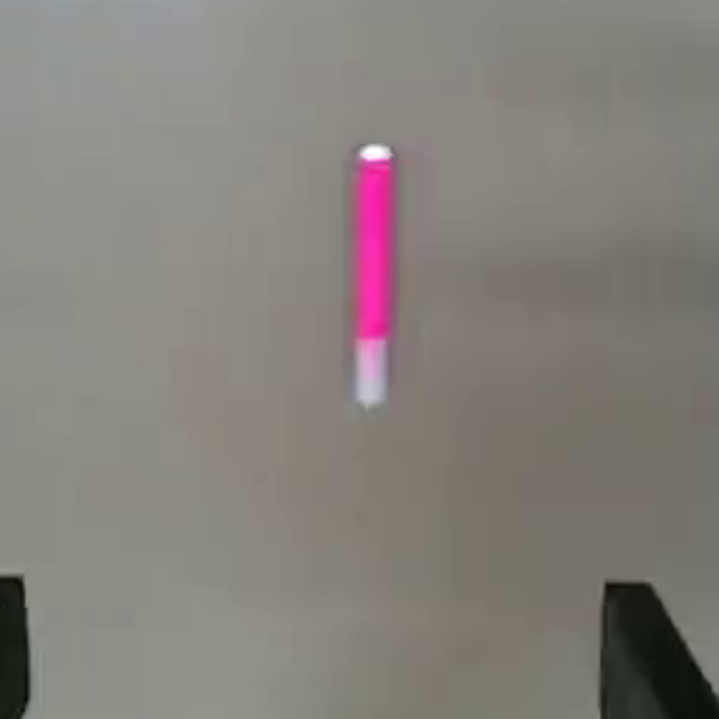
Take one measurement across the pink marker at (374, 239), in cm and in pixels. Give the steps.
Real span ≈ 13.6 cm
Edges: (373, 407), (376, 145)
Span in the image = sqrt((376 - 373)^2 + (407 - 145)^2) = 262 px
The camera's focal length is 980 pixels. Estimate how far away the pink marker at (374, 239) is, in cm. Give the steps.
Distance from the camera = focal length * real span / span in the image = 980 * 13.6 / 262 = 50.9 cm
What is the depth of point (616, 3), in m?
0.458
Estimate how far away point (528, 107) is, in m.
0.473
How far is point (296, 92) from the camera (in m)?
0.474
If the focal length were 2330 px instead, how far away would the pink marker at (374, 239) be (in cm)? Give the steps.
Distance from the camera = focal length * real span / span in the image = 2330 * 13.6 / 262 = 120.9 cm
